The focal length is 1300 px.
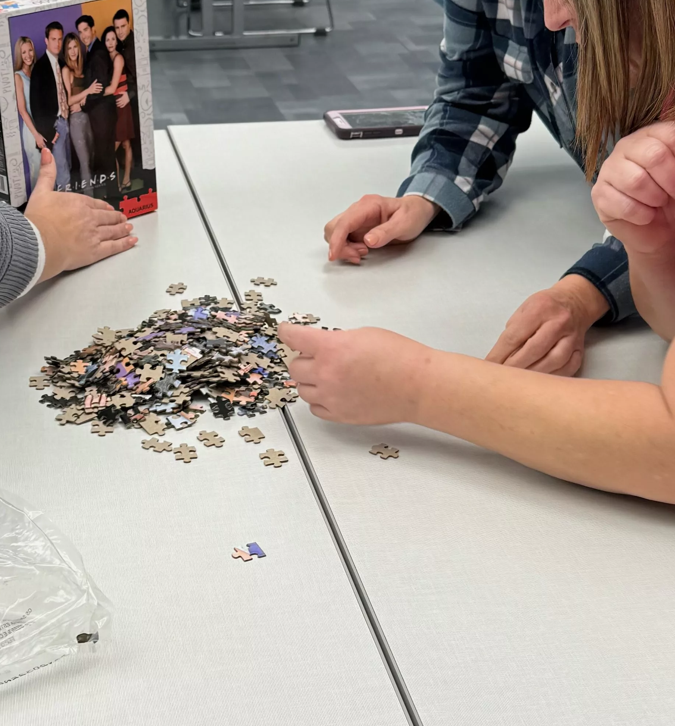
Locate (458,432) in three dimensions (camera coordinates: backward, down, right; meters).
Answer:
(-1.23, 0.06, 0.11)

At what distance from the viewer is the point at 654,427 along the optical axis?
1.13 meters

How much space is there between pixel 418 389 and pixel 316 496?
14 centimetres

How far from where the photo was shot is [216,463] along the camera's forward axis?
124cm

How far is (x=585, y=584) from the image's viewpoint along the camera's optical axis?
1.10 meters

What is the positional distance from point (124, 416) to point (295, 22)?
4.56m

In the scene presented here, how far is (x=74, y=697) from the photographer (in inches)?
37.7

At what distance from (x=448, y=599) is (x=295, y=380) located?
11.8 inches

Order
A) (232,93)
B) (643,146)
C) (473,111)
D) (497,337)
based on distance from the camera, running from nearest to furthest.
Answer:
(643,146) → (497,337) → (473,111) → (232,93)

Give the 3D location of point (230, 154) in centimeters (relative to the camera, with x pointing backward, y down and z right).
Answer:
(-199, -32, -17)

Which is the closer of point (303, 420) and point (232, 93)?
point (303, 420)

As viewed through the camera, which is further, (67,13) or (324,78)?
(324,78)

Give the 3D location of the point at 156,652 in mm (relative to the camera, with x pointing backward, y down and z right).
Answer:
(-1004, 218, -138)

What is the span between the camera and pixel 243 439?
128 centimetres

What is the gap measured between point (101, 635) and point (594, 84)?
66 cm

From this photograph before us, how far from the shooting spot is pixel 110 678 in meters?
0.98

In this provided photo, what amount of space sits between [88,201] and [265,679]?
799 millimetres

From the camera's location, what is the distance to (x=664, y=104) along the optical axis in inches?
47.7

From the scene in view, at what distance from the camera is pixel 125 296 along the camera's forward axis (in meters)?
1.53

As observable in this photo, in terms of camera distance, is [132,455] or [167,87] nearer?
[132,455]

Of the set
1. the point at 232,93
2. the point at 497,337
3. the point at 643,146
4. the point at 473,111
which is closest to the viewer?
the point at 643,146

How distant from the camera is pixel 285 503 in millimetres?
1187

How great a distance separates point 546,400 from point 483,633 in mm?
244
